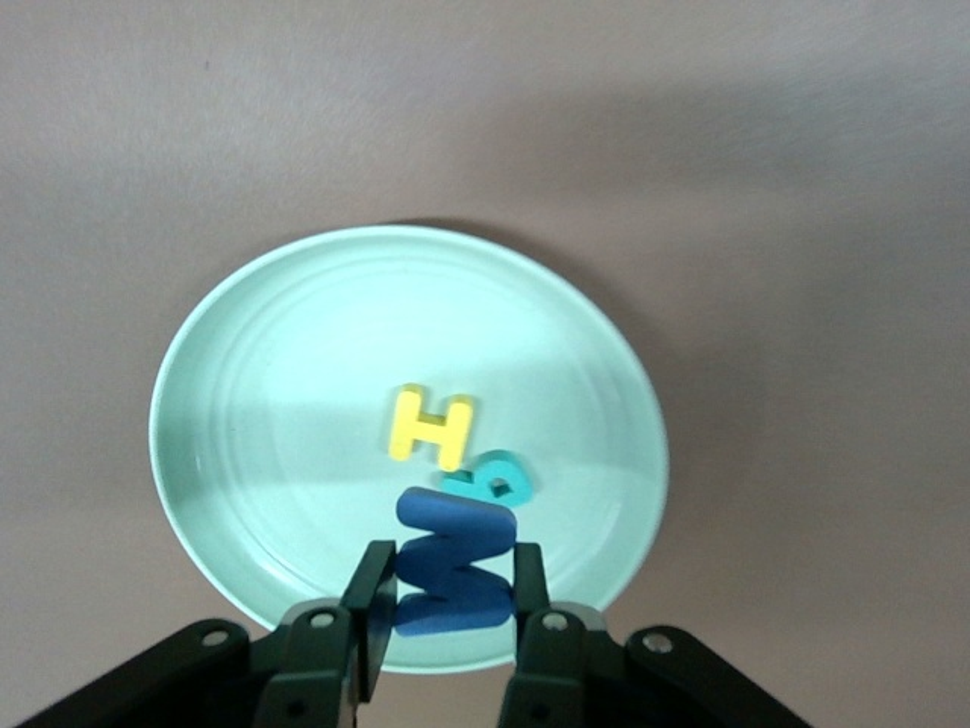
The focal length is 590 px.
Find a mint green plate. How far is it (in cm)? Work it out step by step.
Position in the image: (284, 372)
Edges: (151, 435), (658, 409)
Apparent size = √((658 − 151)² + (435 − 409)²) = 508 px
Actual size ≈ 19.1 cm
Distance from the camera = focal length × actual size / apparent size = 590 × 19.1 / 508 = 22.2 cm
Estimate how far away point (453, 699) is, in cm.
31.1
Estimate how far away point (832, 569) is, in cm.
27.2
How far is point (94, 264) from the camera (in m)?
0.225
